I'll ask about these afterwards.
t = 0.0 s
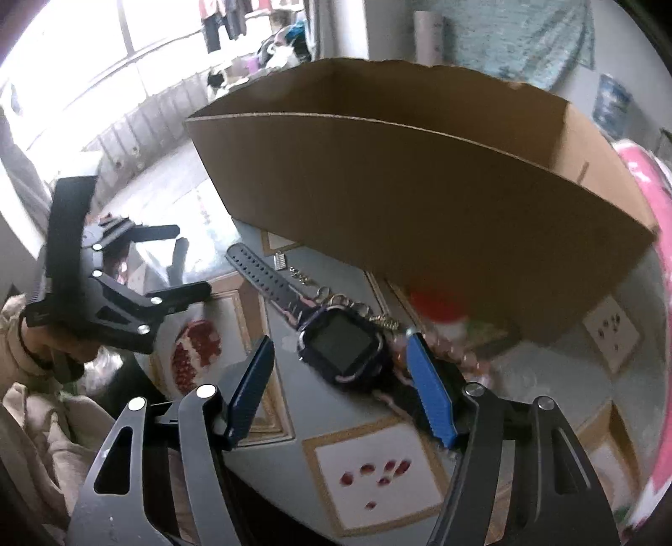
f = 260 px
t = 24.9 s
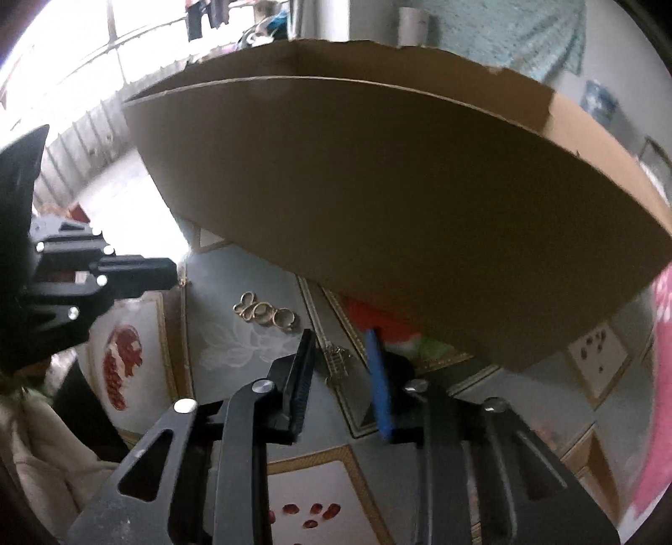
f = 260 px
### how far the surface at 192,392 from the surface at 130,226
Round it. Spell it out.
Nineteen centimetres.

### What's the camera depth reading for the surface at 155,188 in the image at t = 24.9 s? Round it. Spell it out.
Twenty-two centimetres.

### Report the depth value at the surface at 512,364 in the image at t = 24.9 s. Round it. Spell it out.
Eleven centimetres.

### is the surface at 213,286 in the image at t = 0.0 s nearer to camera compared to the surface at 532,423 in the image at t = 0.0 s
No.

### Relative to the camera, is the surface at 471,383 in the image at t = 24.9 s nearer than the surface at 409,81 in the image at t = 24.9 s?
Yes.

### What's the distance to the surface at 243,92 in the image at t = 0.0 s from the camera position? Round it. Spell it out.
Eighteen centimetres.

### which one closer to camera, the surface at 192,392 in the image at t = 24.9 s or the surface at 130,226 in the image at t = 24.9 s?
The surface at 192,392 in the image at t = 24.9 s.

